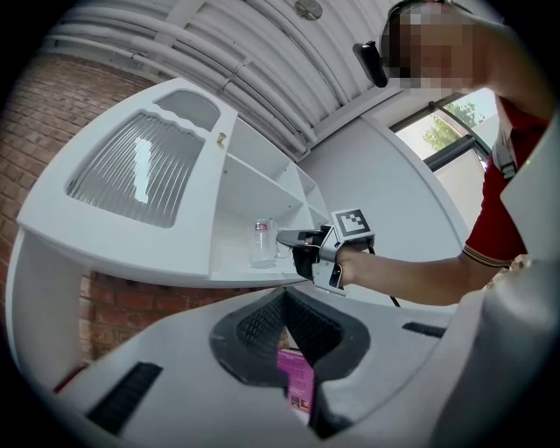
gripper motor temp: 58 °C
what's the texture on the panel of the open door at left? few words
vertical ribbed lines

From the camera, how far is the surface at (283, 224)? Reply in plain English.
Approximately 645 mm.

Which is closest to the camera between the surface at (176, 166) and the surface at (285, 118)? Reply in plain English.
The nearer one is the surface at (176, 166).

For this image, determine the depth of the cup at pixel (261, 243). Reply in plain English.
284 mm or so.

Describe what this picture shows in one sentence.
A fisheye wrist view of a person in a red shirt reaching a device-fitted hand toward a clear mug in an open white cabinet, with a brick wall behind and gripper jaws at the bottom.

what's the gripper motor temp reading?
58 °C

As seen in the photo, which lies farther from the camera: the surface at (364, 156) or the surface at (177, 290)? Reply in plain English.
The surface at (364, 156), I'd say.

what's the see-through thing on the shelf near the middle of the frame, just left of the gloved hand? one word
Mug

